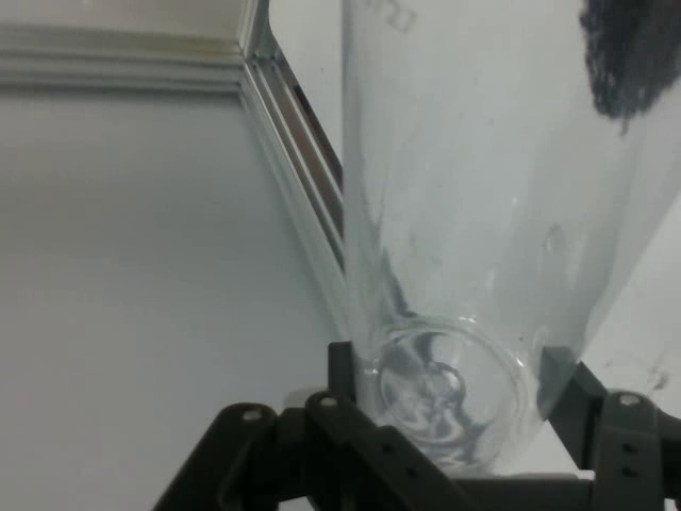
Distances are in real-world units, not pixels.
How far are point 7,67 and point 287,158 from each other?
41.3 cm

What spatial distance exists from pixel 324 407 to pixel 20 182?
2.486 ft

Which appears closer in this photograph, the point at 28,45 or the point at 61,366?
the point at 61,366

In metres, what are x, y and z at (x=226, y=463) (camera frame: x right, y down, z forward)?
(-0.020, 0.036, 0.110)

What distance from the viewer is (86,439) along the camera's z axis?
22.56 inches

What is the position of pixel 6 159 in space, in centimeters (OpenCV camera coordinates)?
(-41.1, -11.8, 80.0)

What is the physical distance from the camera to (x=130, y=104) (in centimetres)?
93.7

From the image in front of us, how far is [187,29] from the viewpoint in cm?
108.8

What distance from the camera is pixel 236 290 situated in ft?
2.428

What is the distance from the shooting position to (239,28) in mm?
1023

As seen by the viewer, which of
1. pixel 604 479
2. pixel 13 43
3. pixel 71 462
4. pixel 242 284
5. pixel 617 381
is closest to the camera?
pixel 604 479

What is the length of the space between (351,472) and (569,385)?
0.231 feet

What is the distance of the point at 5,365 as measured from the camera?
1.982 feet

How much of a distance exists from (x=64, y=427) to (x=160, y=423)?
0.081 m

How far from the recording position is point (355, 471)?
10.9cm

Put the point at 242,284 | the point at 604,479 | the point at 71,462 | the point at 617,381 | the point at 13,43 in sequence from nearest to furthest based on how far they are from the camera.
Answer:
the point at 604,479 → the point at 617,381 → the point at 71,462 → the point at 242,284 → the point at 13,43

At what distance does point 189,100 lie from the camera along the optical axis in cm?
98.2

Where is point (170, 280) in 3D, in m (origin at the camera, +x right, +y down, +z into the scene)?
(-0.191, 0.029, 0.724)

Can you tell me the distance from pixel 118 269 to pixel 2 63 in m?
0.407

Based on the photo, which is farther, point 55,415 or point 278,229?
point 278,229

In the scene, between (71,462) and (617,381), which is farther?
(71,462)

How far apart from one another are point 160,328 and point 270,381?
129 mm

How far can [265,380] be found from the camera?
665mm
